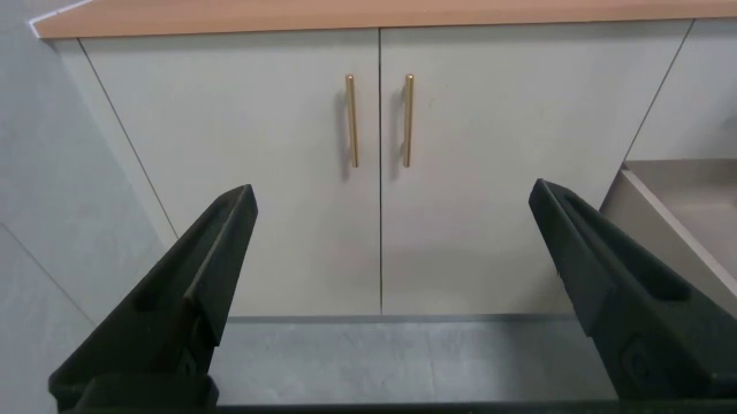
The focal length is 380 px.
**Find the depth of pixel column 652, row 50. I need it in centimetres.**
Maybe 51.6 centimetres.

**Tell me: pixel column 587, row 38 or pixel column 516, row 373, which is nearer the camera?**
Pixel column 587, row 38, I think.

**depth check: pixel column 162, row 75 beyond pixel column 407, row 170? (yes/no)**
No.

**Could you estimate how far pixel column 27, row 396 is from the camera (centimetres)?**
It's about 46.8 centimetres away.

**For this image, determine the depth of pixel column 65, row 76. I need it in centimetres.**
Roughly 52.7 centimetres from the viewpoint.

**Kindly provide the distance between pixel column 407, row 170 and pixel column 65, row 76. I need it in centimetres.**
roughly 52.8 centimetres

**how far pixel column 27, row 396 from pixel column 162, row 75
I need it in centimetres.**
It's about 45.4 centimetres.

